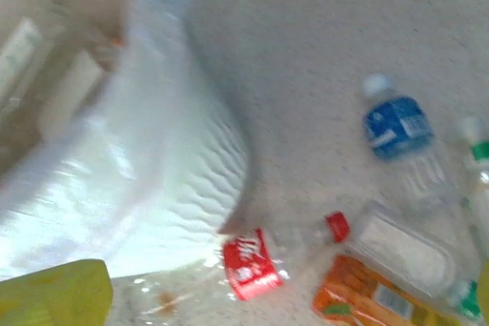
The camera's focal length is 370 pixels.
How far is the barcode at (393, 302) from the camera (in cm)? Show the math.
True span ≈ 3.7 cm
Endpoints: (374, 291), (412, 313)
Span in the image = √((412 − 374)² + (313 − 291)²) = 44 px
Depth = focal length × true span ÷ span in the image = 370 × 3.7 ÷ 44 = 31.1 cm
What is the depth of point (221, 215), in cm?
35.4
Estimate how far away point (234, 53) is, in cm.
51.1
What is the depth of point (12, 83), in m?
0.32
